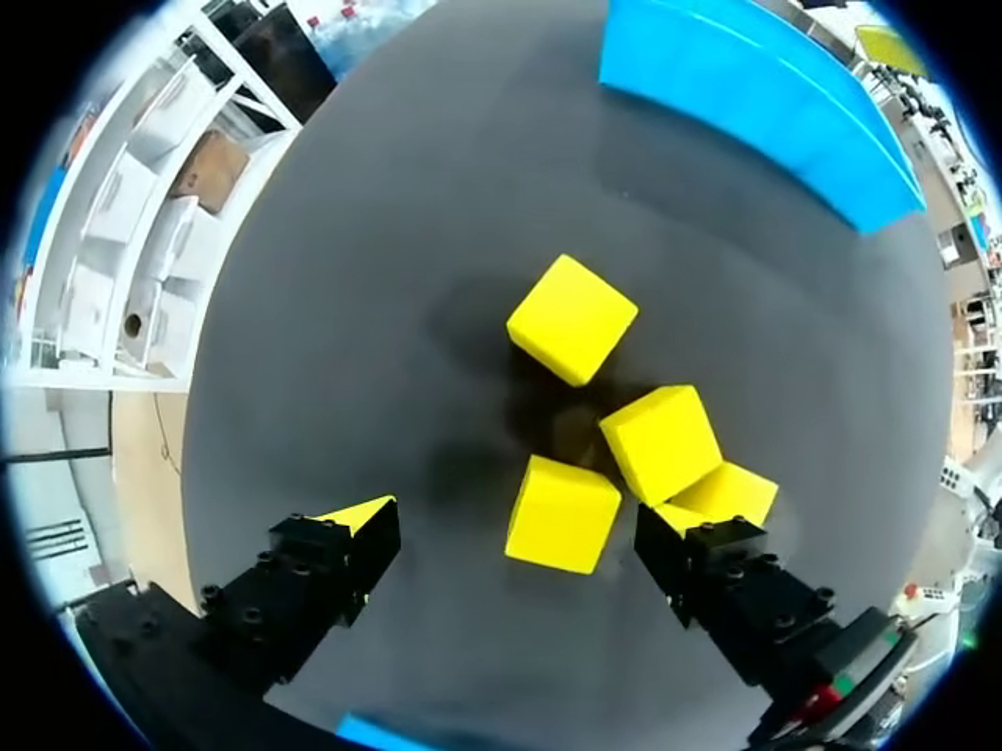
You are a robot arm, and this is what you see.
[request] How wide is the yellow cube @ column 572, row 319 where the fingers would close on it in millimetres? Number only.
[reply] 31
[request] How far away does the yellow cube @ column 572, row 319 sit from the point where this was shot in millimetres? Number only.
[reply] 98
